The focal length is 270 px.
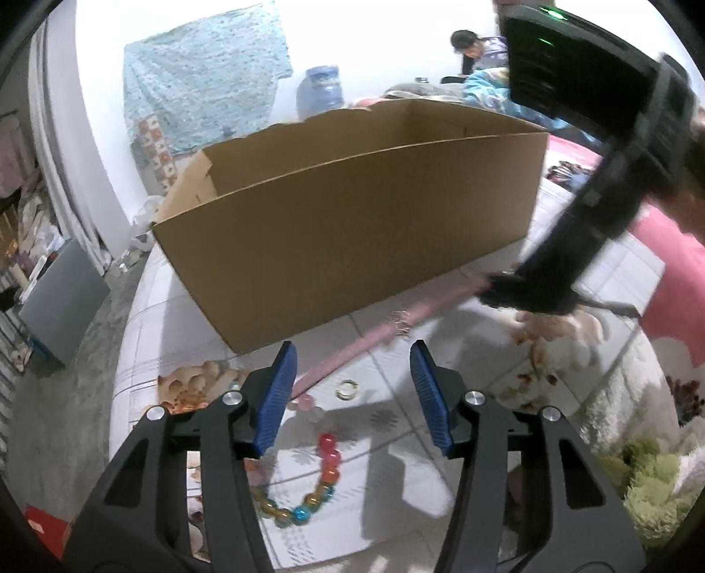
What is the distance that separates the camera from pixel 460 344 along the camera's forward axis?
167 millimetres

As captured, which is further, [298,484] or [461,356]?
[461,356]

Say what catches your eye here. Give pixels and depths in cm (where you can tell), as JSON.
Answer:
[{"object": "small pale ring", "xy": [347, 389]}, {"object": "open brown cardboard box", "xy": [353, 229], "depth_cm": 15.5}]

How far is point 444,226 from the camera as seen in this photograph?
0.182 m

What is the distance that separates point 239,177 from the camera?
0.299 metres

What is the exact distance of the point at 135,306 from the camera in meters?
0.235

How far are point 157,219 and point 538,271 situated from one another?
7.68 inches

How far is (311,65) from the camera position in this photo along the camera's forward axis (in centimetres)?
156.9

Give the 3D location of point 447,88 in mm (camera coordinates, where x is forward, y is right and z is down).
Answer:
(779, 345, -715)

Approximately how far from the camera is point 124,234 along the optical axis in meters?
1.265

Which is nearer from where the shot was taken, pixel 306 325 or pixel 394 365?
pixel 394 365

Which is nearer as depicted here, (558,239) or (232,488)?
(232,488)

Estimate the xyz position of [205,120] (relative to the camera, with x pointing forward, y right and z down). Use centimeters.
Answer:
(154.9, -112.2, -121.1)

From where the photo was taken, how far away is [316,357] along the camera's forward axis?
0.175m

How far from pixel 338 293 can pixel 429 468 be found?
12.4 cm

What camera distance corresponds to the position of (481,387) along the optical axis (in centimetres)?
14.2

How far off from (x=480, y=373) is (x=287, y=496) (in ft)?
0.443

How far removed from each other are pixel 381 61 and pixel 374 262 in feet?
7.663
